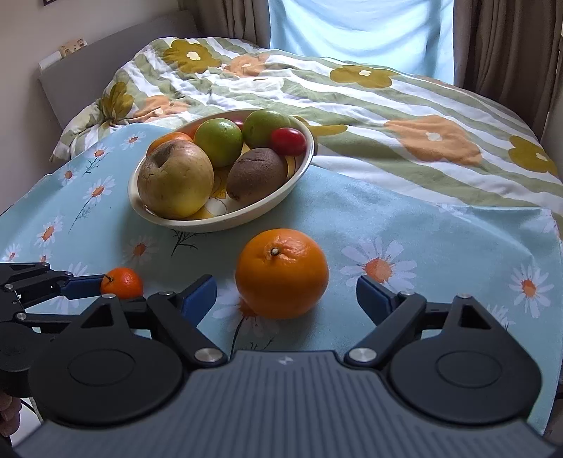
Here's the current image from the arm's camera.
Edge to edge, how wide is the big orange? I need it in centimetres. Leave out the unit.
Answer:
5.8
